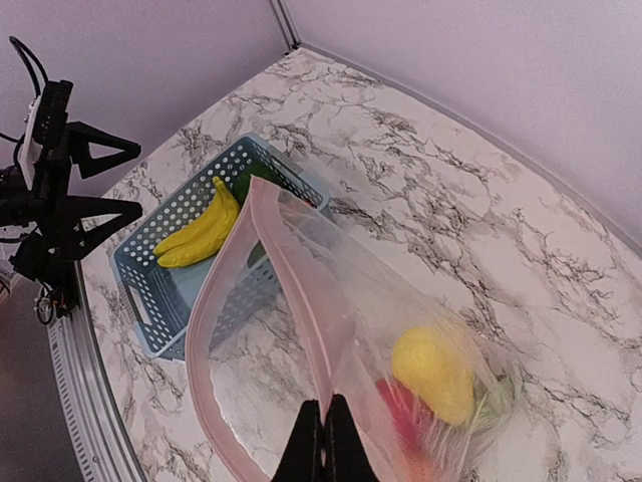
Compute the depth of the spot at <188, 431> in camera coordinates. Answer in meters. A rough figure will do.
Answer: 0.39 m, roughly.
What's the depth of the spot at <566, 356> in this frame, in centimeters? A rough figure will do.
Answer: That's 30 cm.
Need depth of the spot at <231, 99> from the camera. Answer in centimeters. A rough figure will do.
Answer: 73 cm, roughly.
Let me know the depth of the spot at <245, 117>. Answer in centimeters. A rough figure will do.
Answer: About 68 cm from the camera.
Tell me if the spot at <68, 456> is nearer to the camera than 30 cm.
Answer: no
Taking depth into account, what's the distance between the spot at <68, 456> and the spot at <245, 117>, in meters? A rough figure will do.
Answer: Looks like 0.73 m.
